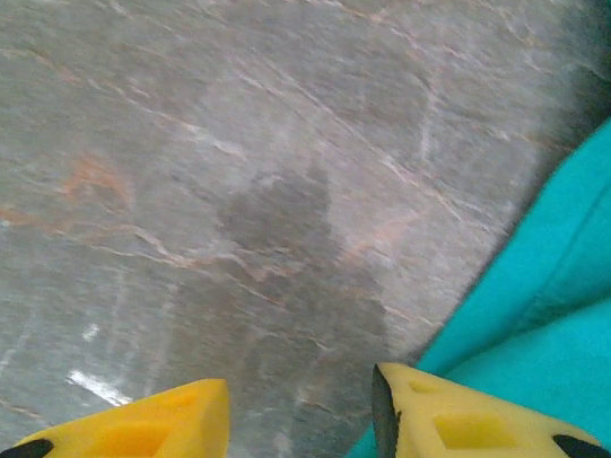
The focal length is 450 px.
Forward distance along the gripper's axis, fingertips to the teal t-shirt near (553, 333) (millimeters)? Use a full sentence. The gripper's remaining advance to be level with the teal t-shirt is 18 mm.
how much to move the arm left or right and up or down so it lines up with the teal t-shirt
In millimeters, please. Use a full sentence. Depth aside, aligning with the teal t-shirt needs a move of 63 mm right and 0 mm up.
